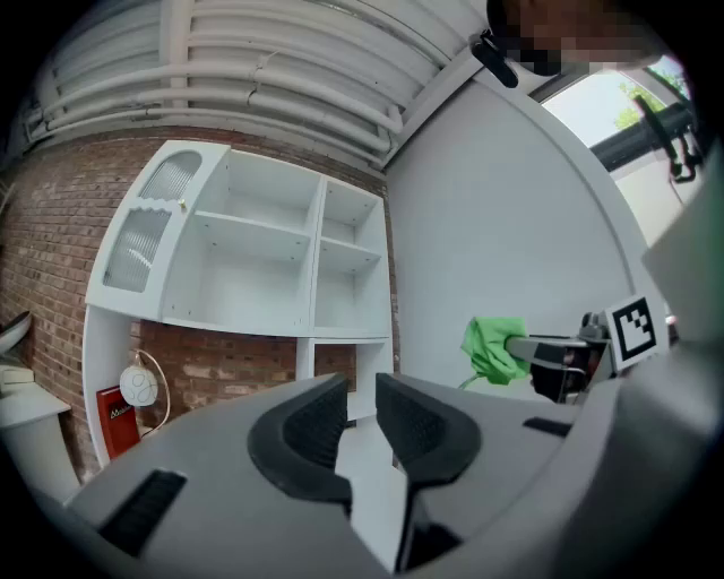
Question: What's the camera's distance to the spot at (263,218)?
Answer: The depth is 27.4 inches.

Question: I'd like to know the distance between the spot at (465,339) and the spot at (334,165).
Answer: Best guess: 55.3 inches.

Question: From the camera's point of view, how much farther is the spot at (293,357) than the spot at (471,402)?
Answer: Around 24.9 inches, I think.

